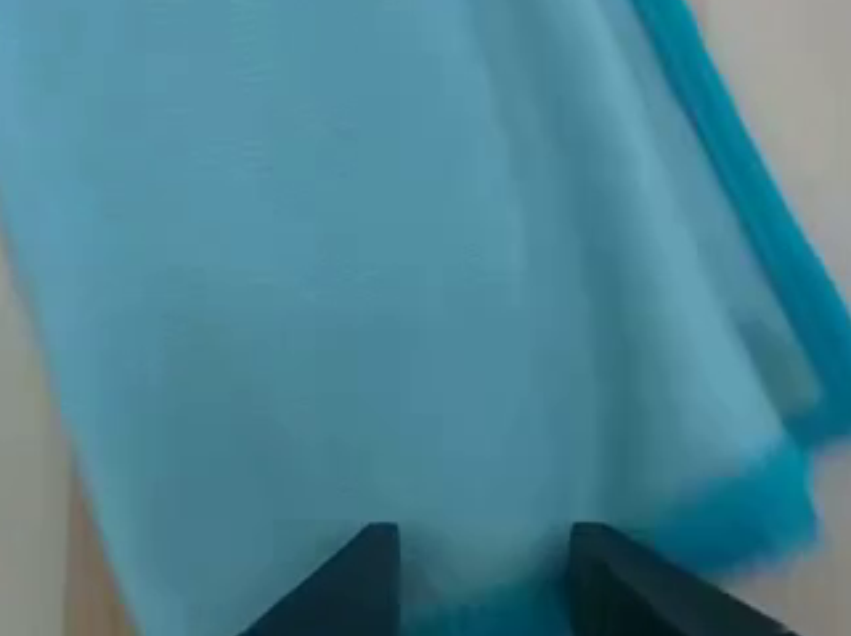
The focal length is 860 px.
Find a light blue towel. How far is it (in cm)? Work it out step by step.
Location: (428, 284)
Edges: (49, 359), (739, 127)
Span in pixels = sqrt((739 - 49)^2 + (359 - 127)^2) = 728 px
True span ≈ 10.4 cm
Distance = focal length * true span / span in pixels = 860 * 10.4 / 728 = 12.3 cm
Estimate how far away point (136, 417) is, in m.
0.119
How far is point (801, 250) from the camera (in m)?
0.124
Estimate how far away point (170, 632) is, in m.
0.117
